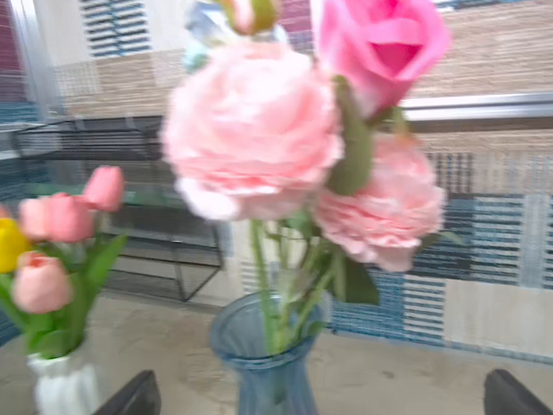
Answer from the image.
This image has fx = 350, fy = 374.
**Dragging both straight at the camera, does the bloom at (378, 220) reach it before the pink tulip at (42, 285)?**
yes

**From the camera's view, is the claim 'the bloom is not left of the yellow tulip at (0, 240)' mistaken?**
no

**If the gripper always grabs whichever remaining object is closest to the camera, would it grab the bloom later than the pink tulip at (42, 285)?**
no

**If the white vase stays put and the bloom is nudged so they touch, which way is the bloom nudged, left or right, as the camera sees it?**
left

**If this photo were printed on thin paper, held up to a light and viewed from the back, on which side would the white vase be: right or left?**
right

